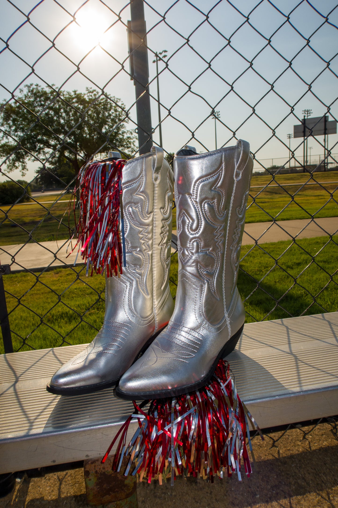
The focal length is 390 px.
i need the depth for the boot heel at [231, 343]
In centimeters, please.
About 61.6 centimetres.
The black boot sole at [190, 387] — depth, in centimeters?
About 52.1 centimetres.
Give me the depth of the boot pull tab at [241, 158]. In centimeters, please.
About 54.4 centimetres.
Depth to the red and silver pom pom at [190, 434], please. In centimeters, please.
About 48.6 centimetres.
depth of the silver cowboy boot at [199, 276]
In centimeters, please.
About 58.1 centimetres.
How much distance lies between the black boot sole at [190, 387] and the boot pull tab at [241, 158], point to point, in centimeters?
About 31.6 centimetres.
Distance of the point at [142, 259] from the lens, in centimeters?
About 61.6 centimetres.
